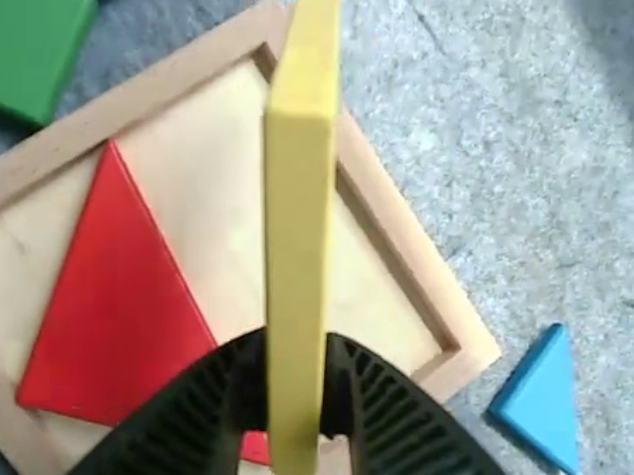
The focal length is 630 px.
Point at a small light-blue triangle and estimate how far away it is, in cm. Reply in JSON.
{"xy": [540, 399], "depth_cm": 19.2}
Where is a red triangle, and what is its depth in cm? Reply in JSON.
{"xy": [110, 298], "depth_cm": 15.9}
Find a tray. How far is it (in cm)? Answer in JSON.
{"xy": [423, 269], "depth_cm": 18.1}
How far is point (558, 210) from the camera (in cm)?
20.4
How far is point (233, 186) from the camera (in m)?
0.172
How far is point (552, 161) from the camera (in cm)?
20.3
